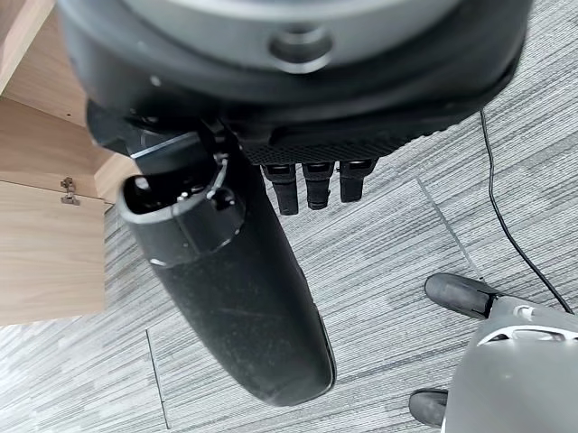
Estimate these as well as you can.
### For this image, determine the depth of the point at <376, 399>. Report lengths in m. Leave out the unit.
0.591

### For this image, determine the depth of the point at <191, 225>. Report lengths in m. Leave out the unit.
0.061

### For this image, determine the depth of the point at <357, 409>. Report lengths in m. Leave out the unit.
0.608

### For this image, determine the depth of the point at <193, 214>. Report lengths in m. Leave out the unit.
0.060

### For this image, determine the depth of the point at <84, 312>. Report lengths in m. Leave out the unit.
0.922

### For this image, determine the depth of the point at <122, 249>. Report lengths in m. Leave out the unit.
1.075

